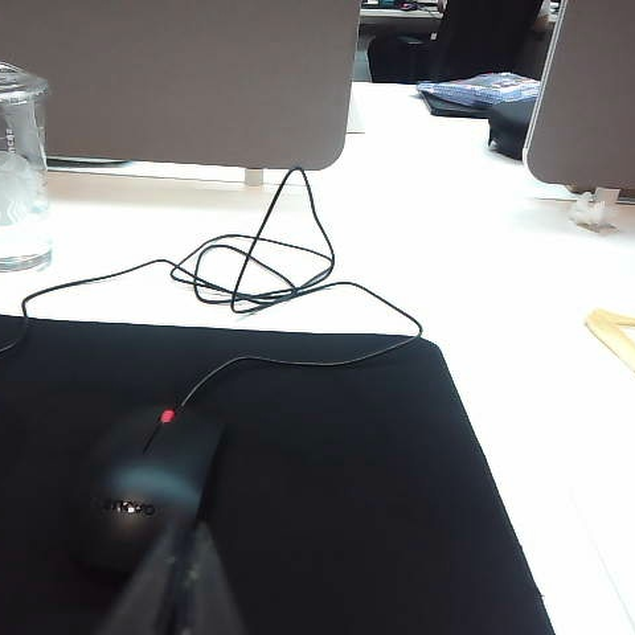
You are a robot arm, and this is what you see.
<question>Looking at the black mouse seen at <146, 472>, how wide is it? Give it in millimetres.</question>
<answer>58 millimetres</answer>
